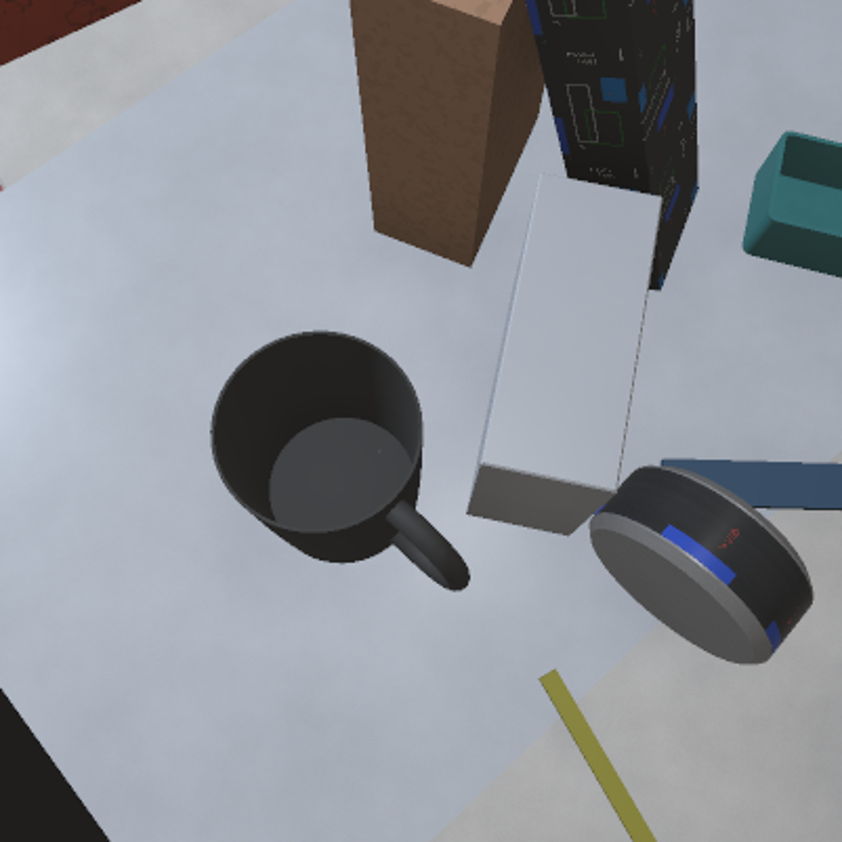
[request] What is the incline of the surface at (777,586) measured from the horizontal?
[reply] 29 deg
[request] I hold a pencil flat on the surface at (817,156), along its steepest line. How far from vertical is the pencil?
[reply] 0 deg
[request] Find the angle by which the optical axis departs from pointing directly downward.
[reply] 18 deg
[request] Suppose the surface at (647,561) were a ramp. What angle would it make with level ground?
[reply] 90 deg
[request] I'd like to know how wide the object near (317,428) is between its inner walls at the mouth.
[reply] 7.1 cm
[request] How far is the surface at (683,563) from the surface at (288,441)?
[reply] 18.5 cm
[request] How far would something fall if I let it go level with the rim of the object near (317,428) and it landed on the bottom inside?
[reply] 8.8 cm
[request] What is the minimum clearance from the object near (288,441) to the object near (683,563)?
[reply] 5.4 cm
